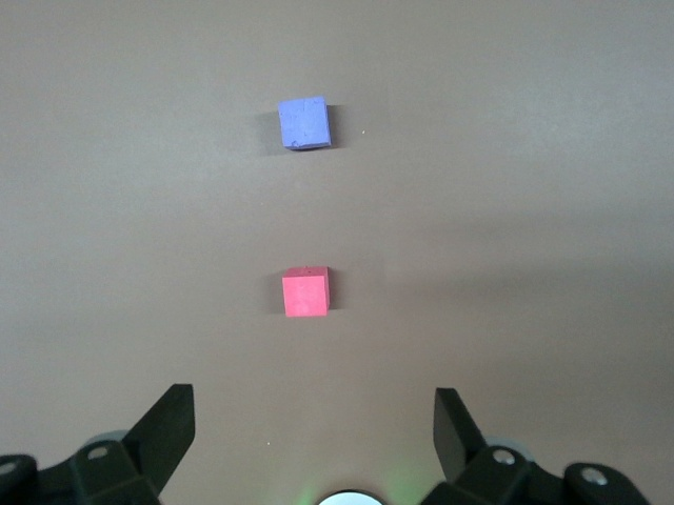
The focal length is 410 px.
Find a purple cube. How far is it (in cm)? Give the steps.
Position in the image: (303, 122)
Edges: (301, 98), (307, 150)
Apparent span = √((307 - 301)² + (150 - 98)²) = 52 px
True span ≈ 6.6 cm
Distance = focal length × true span / apparent span = 410 × 6.6 / 52 = 52.0 cm
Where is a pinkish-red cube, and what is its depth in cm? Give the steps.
Position in the image: (306, 293)
Edges: (282, 293), (328, 290)
Apparent span = √((328 - 282)² + (293 - 290)²) = 46 px
True span ≈ 6.5 cm
Distance = focal length × true span / apparent span = 410 × 6.5 / 46 = 57.9 cm
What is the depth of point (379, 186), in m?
0.601
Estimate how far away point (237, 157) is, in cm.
59.9
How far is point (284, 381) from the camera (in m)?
0.663
